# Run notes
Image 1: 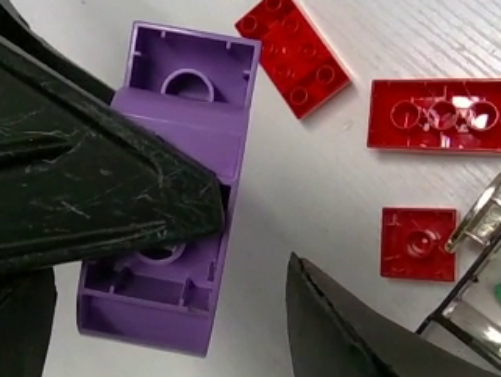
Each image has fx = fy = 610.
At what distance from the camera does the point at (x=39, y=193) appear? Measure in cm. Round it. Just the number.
12
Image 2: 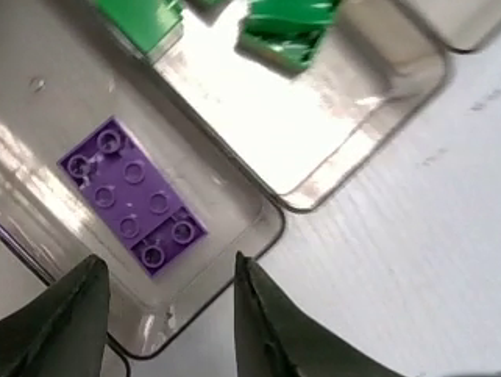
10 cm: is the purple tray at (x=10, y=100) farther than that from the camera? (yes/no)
Yes.
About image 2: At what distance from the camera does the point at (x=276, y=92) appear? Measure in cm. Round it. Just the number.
27
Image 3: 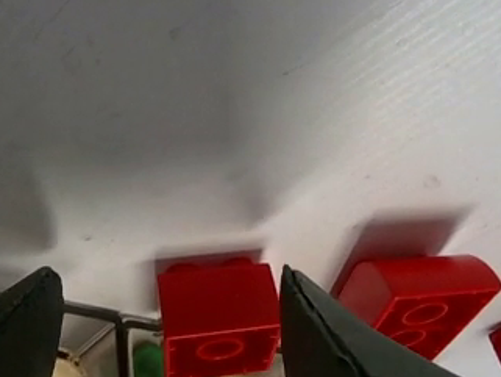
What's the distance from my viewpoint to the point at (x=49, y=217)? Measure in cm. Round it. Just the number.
14
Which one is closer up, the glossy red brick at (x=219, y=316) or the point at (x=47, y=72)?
point at (x=47, y=72)
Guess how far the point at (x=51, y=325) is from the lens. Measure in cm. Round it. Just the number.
13
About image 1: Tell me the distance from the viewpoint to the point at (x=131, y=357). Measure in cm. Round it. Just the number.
36
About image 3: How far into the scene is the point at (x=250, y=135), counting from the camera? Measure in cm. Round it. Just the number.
13
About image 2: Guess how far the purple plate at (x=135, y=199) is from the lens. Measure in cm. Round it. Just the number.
25
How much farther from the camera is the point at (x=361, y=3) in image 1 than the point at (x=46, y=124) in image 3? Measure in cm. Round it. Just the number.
20
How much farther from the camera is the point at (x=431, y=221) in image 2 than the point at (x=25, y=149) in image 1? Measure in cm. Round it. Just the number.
16
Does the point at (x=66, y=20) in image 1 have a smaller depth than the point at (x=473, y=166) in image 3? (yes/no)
No.
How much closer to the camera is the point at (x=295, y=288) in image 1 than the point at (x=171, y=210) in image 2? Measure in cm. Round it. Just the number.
11
